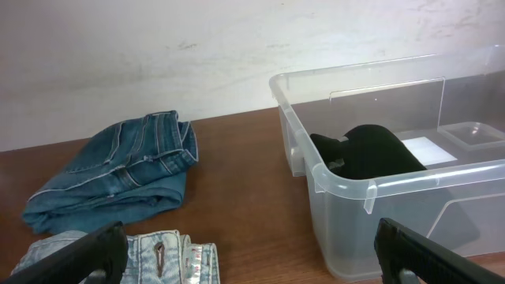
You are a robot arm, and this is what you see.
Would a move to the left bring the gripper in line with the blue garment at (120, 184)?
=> Yes.
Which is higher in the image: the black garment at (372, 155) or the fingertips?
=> The black garment at (372, 155) is higher in the image.
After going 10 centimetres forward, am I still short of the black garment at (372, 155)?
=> Yes.
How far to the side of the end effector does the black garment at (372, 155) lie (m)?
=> It comes to 0.147 metres to the right.
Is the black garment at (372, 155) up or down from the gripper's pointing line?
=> Shift down.
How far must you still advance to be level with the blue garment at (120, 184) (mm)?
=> Around 211 millimetres forward.
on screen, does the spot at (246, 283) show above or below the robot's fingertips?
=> In the shot, the spot at (246, 283) is below the robot's fingertips.
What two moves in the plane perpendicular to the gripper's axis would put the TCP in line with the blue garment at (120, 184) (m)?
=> Move the gripper 0.178 metres to the left and 0.128 metres down.
